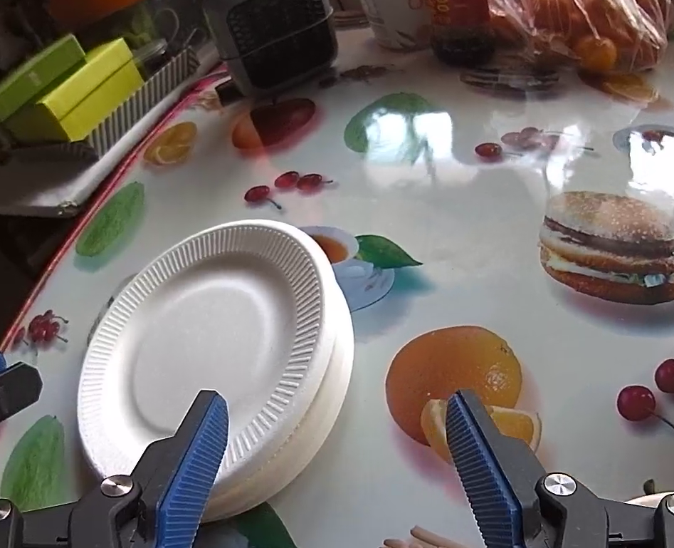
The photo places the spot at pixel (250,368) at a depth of 21.0cm.
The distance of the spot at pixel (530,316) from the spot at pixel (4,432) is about 37.7cm.
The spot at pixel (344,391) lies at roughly 19.7cm from the camera.
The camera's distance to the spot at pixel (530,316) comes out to 20.7cm.
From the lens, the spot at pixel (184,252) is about 27.7cm away.
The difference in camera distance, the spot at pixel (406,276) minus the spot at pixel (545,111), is -6.2cm.
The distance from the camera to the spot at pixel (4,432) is 25.4cm.
